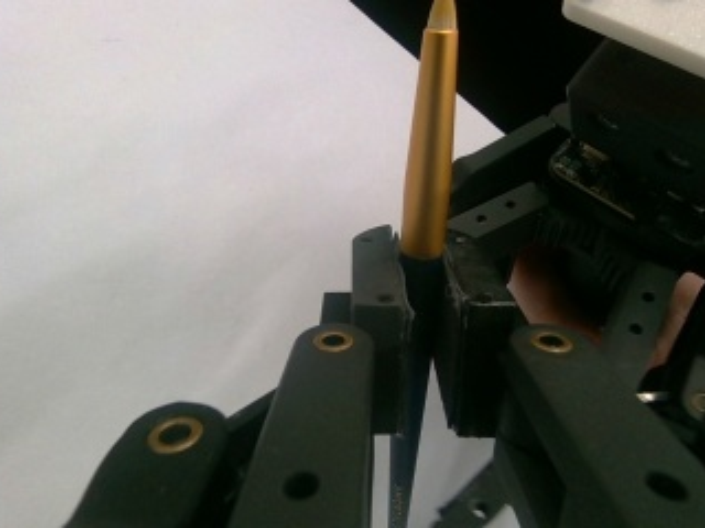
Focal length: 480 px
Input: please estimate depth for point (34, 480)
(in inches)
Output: 5.5 inches
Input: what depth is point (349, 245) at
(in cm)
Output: 27.1 centimetres
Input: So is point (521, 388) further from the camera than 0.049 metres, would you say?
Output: Yes
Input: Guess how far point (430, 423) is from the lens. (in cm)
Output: 22.7 centimetres
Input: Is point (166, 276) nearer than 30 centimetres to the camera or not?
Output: Yes
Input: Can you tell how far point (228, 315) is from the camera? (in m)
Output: 0.204 metres
